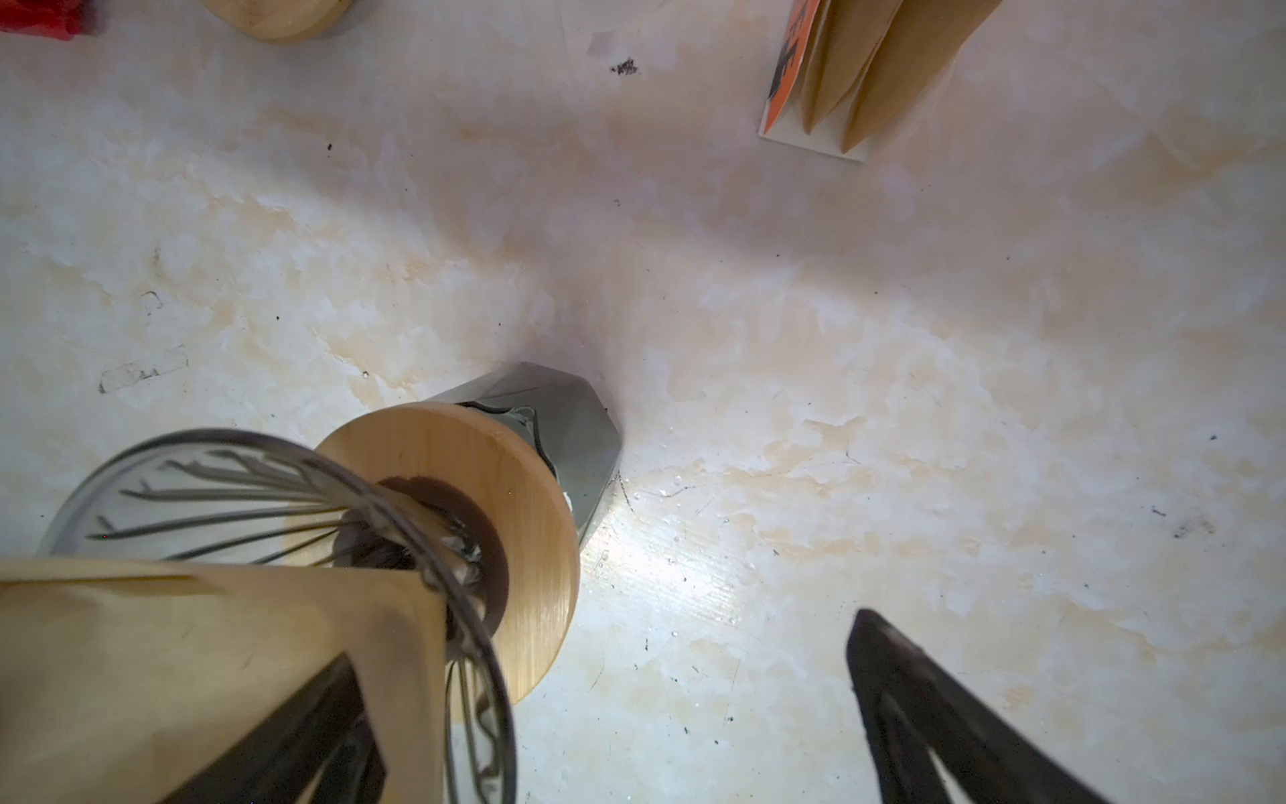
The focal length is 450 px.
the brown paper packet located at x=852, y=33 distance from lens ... 163 mm
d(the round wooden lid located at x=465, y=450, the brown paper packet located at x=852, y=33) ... 192 mm
